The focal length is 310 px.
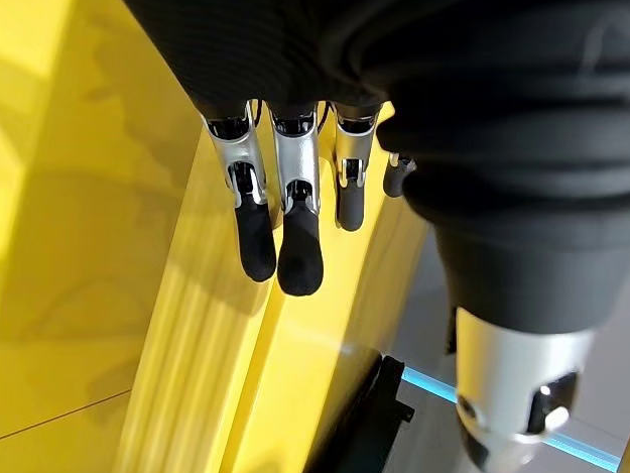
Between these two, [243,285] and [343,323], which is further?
[343,323]

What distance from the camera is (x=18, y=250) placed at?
1.033 ft

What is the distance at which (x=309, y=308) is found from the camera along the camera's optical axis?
174mm

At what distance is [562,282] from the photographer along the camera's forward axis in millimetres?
50

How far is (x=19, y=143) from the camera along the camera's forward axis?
0.29m

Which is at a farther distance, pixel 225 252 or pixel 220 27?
pixel 225 252

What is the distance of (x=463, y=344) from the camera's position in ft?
0.22

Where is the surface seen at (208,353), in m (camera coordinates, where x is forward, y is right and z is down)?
(0.125, -0.043, 0.047)

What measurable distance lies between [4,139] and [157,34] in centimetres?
32.4

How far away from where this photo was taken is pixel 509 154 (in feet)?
0.15

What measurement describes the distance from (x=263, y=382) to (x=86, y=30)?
0.38m

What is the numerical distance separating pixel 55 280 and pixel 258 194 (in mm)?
367

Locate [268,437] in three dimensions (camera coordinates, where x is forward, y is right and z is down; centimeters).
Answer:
(16.5, -2.5, 10.8)

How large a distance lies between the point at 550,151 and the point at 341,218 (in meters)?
0.13

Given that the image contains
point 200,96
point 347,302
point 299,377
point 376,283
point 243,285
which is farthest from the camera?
point 376,283

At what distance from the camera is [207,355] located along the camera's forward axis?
125 millimetres

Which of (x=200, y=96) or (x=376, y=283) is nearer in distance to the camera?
(x=200, y=96)

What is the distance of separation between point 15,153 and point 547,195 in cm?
39.9

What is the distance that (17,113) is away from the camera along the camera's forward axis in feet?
0.95

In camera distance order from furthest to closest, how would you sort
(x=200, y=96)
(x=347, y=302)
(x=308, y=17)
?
1. (x=347, y=302)
2. (x=200, y=96)
3. (x=308, y=17)

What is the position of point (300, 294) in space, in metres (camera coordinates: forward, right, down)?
(0.109, -0.005, 0.020)

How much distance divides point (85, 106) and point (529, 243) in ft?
1.39

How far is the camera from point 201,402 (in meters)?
0.12
